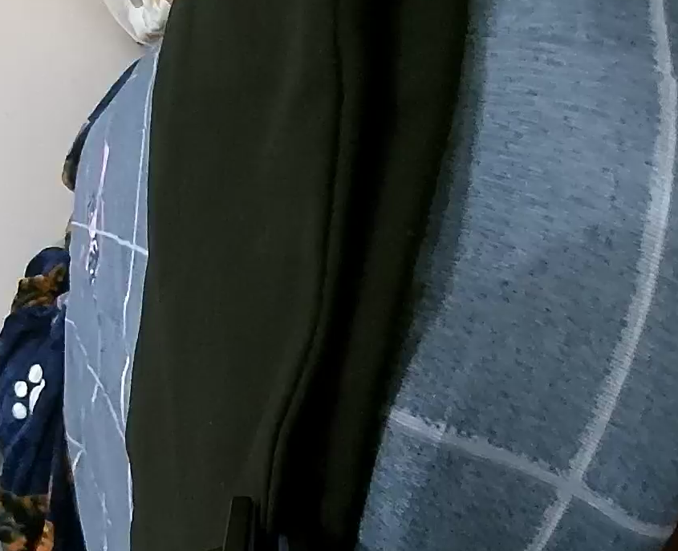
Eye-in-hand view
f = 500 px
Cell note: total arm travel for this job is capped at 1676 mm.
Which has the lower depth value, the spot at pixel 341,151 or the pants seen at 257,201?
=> spot at pixel 341,151
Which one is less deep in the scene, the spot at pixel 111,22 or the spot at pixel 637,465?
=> spot at pixel 637,465
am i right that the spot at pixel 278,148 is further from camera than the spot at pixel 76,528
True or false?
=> false
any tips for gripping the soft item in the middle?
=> Pinch it by an edge or fold and lift slowly so it doesn't bunch up or drag the fabric beneath.
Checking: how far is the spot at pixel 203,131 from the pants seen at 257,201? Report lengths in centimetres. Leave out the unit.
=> 4.0
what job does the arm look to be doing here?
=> It seems to be handling a dark garment laid on a bed, possibly to fold or move it.
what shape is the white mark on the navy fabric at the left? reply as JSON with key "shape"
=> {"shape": "paw print"}
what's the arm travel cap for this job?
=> 1676 mm
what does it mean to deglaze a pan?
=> Loosening browned bits with liquid
